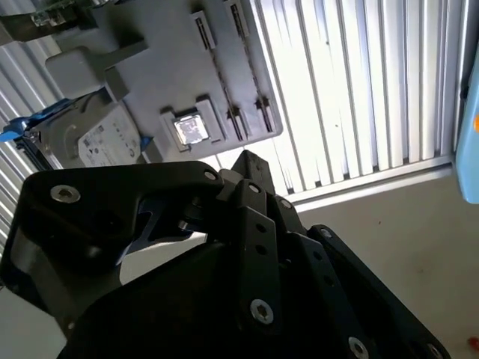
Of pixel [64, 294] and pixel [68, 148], pixel [68, 148] is lower.
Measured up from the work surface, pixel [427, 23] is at 0.0 cm.
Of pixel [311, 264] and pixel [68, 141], pixel [68, 141] is lower.
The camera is 35.0 cm above the work surface.
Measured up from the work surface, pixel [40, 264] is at 30.3 cm.
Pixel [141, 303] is 31.3 cm above the work surface.
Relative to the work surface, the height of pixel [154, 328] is 31.8 cm.
